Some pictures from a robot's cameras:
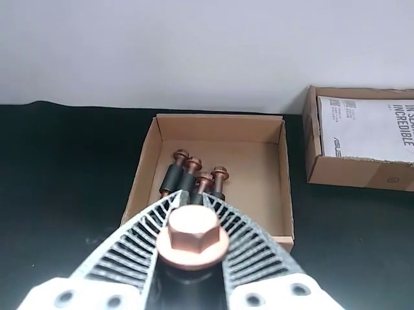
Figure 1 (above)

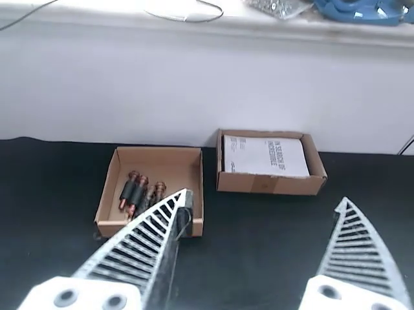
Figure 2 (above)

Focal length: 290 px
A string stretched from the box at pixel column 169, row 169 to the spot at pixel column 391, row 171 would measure 0.441 m.
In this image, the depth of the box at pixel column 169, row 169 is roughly 0.551 m.
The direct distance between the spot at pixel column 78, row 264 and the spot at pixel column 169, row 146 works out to 0.274 m.
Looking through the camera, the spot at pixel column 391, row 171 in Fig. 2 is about 0.592 m away.
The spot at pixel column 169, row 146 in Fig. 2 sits 0.604 m from the camera.
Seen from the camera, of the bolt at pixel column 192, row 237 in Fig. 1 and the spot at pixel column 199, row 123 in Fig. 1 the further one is the spot at pixel column 199, row 123 in Fig. 1.
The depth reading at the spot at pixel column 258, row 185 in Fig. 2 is 0.515 m.
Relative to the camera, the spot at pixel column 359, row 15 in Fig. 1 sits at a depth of 0.293 m.
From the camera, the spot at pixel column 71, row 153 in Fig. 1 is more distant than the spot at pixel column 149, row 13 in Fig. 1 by 0.072 m.
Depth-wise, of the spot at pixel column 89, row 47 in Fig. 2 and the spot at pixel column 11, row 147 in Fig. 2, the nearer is the spot at pixel column 89, row 47 in Fig. 2.
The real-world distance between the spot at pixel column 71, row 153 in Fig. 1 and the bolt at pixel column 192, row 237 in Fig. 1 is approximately 0.350 m.
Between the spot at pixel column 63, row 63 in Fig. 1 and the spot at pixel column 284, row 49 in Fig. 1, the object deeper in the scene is the spot at pixel column 63, row 63 in Fig. 1.
